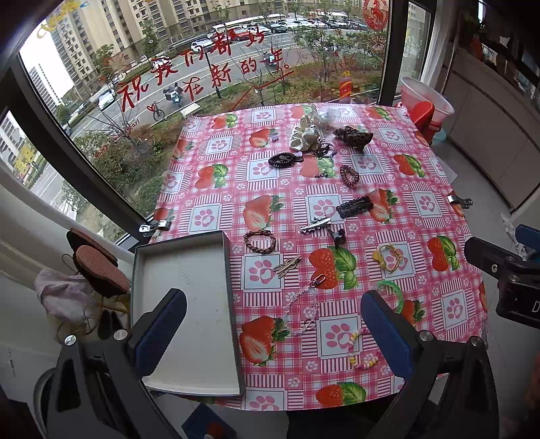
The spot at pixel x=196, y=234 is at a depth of 38 cm.
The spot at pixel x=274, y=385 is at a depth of 27 cm.
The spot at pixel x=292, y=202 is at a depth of 43 cm.
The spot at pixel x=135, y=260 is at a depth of 37 cm.
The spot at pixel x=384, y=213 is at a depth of 39 cm.
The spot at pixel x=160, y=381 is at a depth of 28 cm.
